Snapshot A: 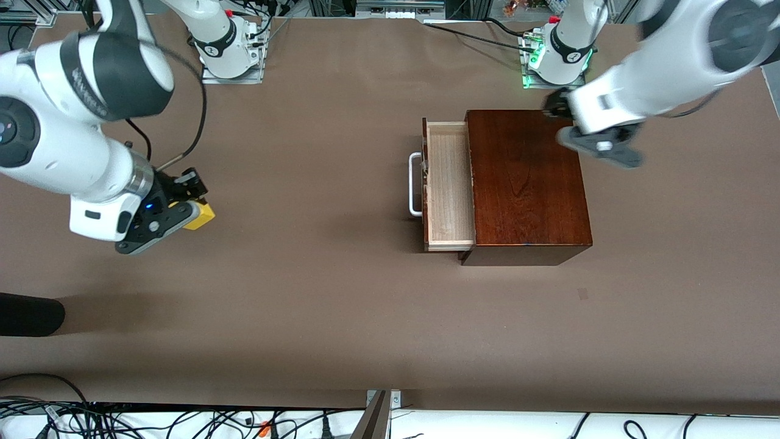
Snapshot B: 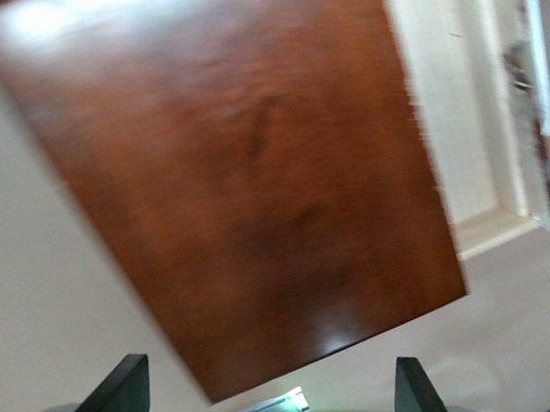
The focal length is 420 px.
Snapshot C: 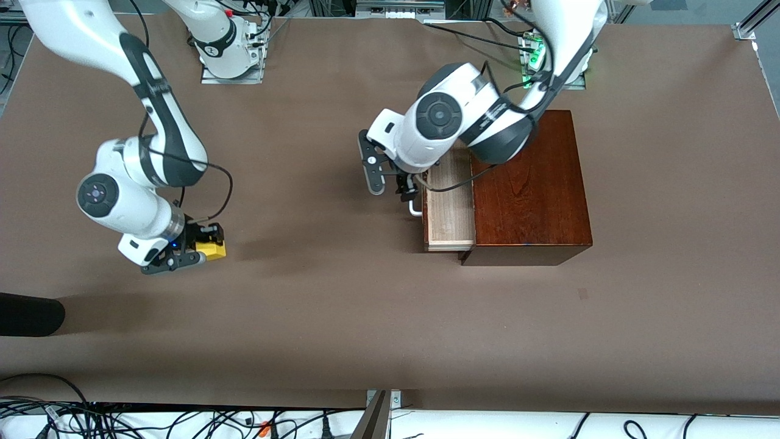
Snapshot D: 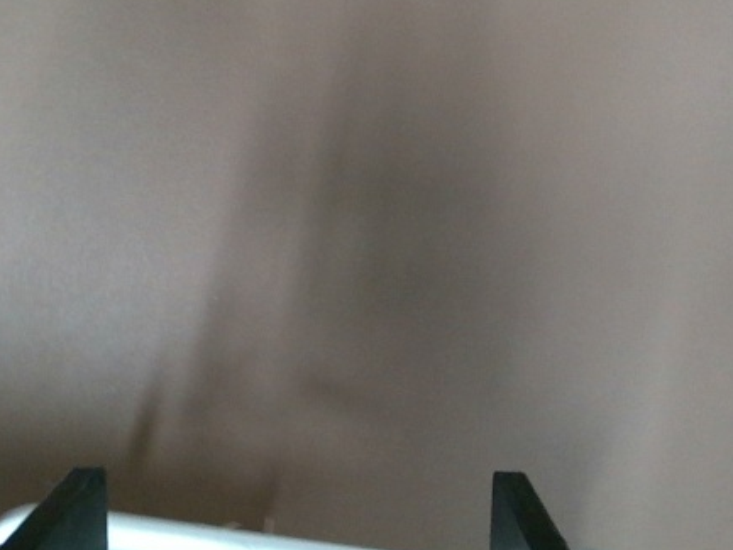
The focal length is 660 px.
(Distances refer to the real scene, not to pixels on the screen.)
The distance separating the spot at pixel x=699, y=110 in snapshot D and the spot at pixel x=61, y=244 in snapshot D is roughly 39 cm.
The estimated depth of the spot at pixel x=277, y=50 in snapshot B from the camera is 28 cm.
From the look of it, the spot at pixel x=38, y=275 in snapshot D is 32 cm from the camera.
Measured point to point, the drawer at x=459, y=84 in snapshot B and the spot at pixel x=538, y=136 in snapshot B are 13 cm apart.
